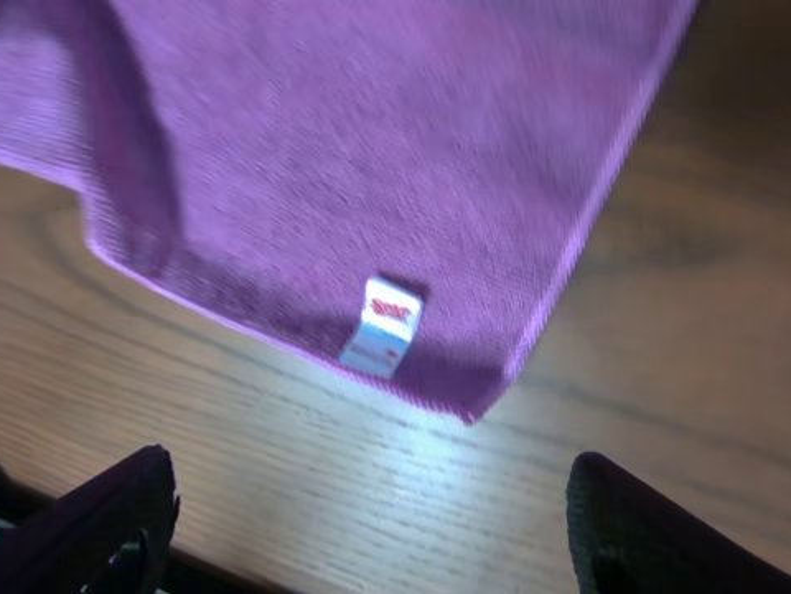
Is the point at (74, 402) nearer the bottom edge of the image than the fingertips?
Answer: no
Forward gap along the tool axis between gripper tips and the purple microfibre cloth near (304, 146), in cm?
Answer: 13.3
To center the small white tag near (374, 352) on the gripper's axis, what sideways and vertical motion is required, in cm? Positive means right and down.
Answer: 0.2, 3.6
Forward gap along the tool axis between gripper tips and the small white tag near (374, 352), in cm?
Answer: 10.8
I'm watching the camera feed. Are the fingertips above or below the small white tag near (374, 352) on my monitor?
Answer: below
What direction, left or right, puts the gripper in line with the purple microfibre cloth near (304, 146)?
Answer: left
